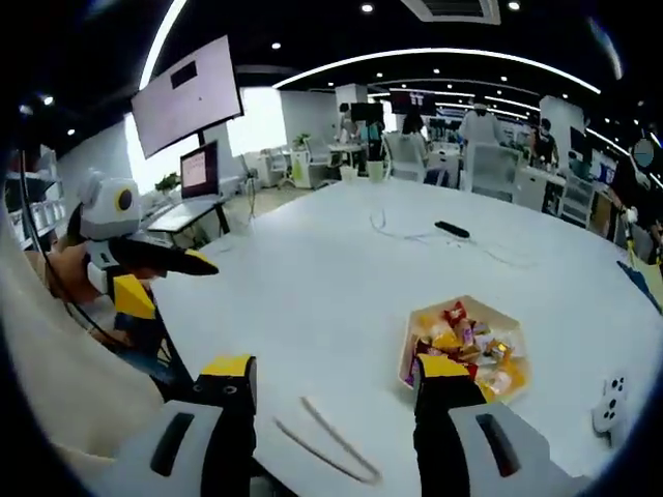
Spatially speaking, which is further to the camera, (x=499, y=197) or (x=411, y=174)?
(x=411, y=174)

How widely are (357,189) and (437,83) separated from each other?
5987 millimetres

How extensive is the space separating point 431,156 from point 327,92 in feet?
17.913

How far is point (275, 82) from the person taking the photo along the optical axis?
4.032 meters

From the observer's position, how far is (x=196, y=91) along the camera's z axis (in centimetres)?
50.8

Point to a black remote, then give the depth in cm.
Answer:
(452, 229), 56.1 cm

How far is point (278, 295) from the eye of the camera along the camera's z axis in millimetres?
425

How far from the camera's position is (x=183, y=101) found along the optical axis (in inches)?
20.76

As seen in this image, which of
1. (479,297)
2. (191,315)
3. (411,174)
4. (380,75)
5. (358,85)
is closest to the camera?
(479,297)

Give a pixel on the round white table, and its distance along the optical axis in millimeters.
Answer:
(311, 280), 458 millimeters

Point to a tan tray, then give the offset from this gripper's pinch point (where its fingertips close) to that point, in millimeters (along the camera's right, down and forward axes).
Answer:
(414, 323), offset (109, 48, 176)

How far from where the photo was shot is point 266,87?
4.036 meters

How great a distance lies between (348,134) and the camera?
401.7 cm

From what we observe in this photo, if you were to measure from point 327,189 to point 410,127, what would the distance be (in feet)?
4.732

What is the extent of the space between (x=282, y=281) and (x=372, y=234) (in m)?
0.283

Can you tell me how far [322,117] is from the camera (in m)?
5.457

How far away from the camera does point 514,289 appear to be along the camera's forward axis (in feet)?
1.125

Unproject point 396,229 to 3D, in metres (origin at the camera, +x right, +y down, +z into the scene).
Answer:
(0.178, -0.076, 0.614)

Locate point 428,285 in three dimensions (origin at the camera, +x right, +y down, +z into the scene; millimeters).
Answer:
(184, 59, 402)

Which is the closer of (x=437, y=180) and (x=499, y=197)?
(x=499, y=197)
